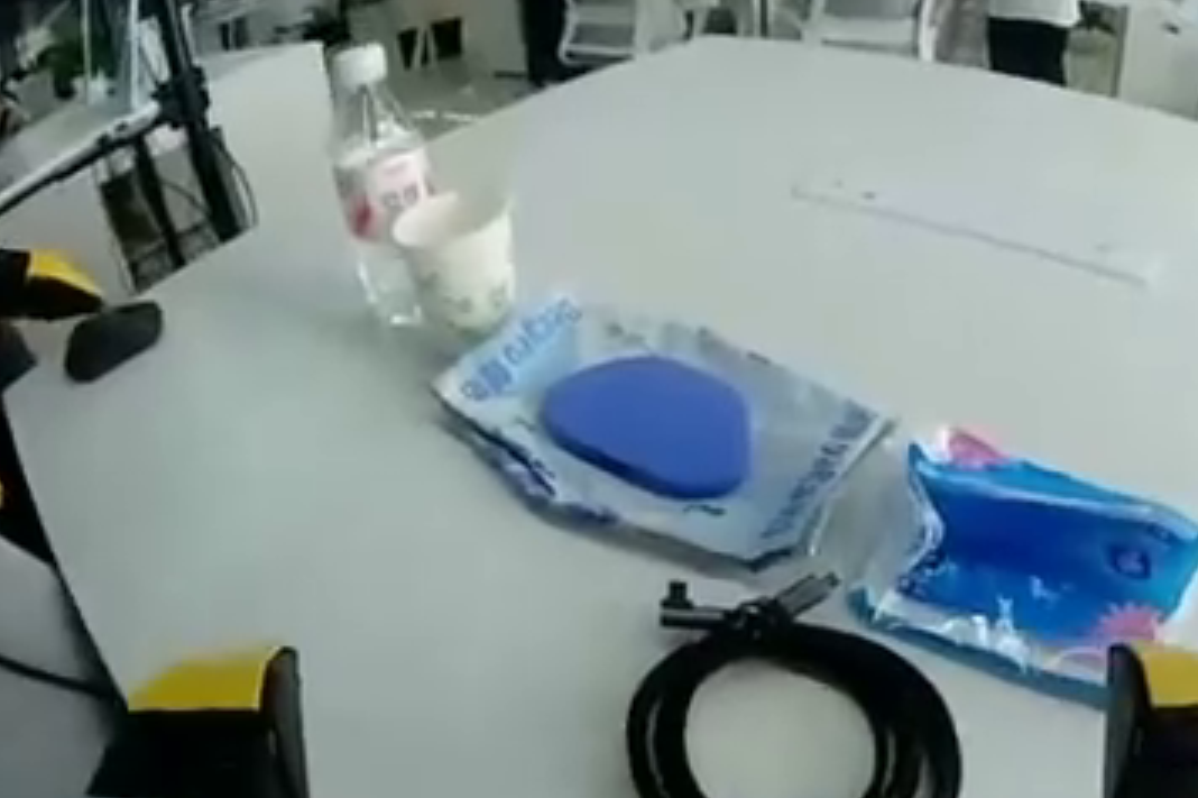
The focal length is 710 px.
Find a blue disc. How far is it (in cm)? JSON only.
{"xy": [651, 422], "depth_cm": 33.7}
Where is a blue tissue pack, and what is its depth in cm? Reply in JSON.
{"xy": [748, 500], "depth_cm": 30.1}
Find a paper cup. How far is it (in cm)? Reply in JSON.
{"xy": [459, 294], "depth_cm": 37.2}
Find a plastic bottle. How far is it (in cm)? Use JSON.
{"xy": [381, 170], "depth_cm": 37.8}
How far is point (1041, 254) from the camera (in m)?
0.492
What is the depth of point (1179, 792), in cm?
5.9
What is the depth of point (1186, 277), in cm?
46.0
